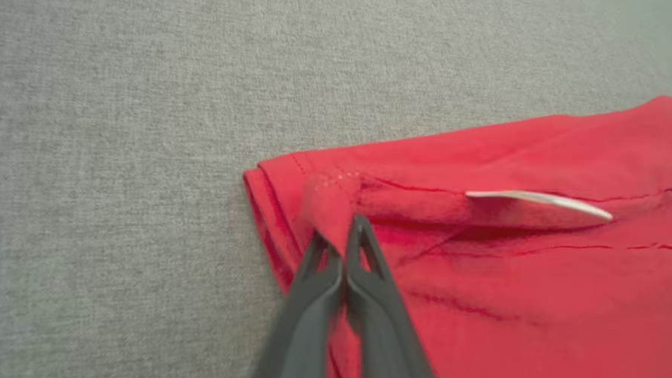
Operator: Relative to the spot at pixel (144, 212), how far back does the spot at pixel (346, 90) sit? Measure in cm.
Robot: 4.9 centimeters.
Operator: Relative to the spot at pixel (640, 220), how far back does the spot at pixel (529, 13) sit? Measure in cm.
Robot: 6.9 centimeters.
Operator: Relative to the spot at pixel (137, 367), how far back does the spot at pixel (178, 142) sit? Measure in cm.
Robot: 3.0 centimeters.
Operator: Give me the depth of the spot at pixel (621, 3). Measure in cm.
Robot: 35.5 centimeters.
